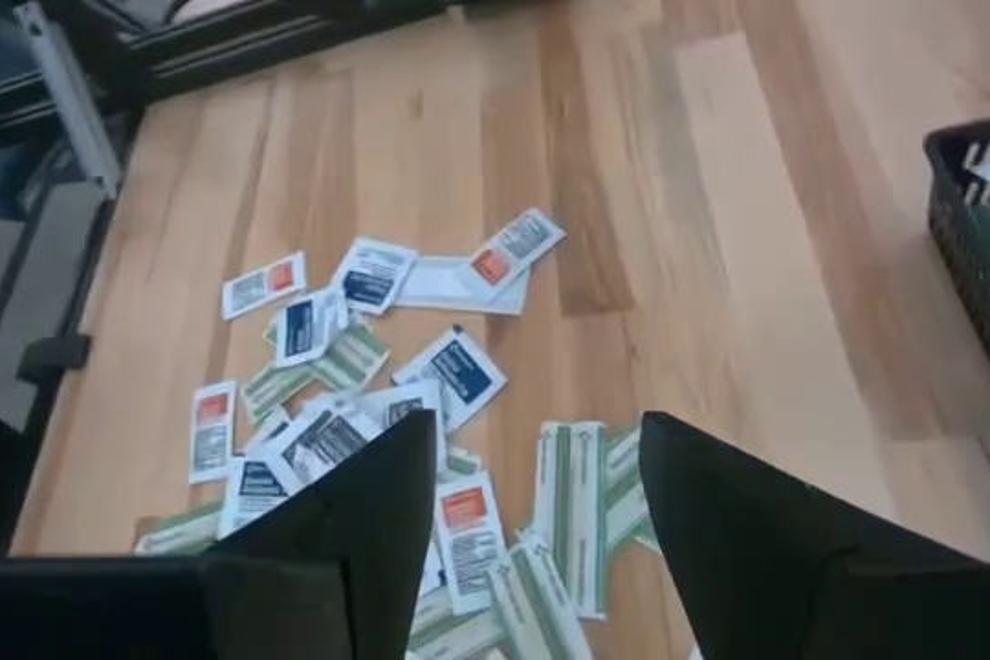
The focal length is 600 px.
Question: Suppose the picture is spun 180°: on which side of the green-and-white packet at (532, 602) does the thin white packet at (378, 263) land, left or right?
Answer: right

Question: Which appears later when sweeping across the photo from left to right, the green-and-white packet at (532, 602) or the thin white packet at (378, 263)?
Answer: the green-and-white packet

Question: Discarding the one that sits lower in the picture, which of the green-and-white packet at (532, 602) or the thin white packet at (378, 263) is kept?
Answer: the thin white packet

